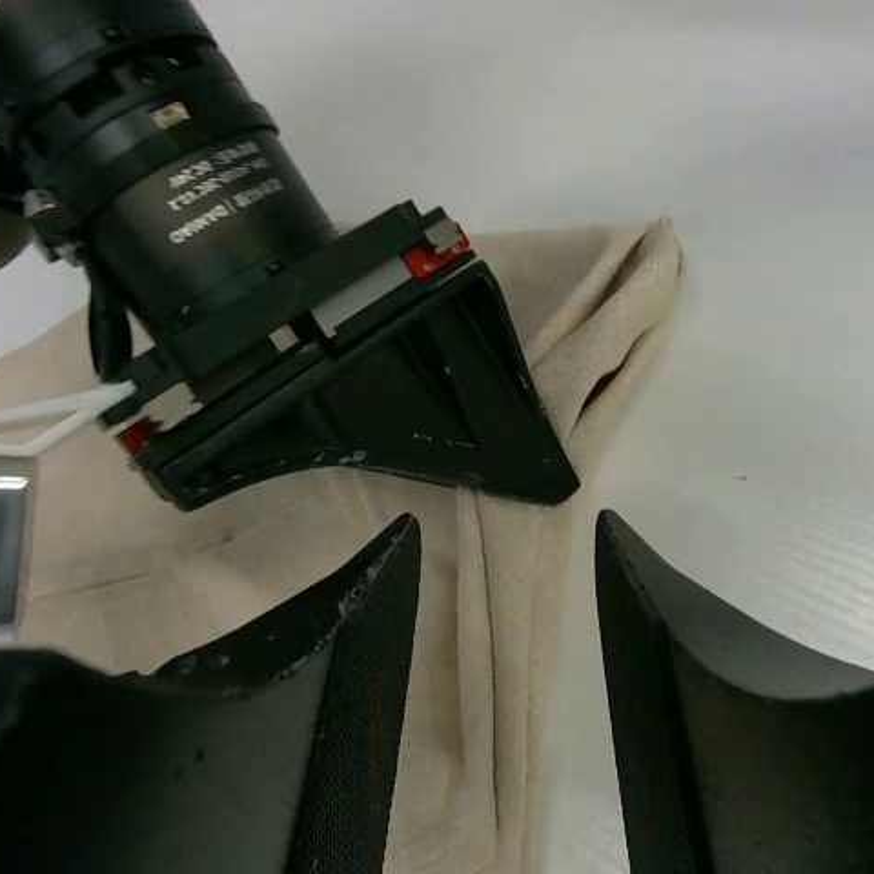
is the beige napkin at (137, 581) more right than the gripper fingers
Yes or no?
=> No
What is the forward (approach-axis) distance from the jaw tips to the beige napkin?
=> 0.060 m
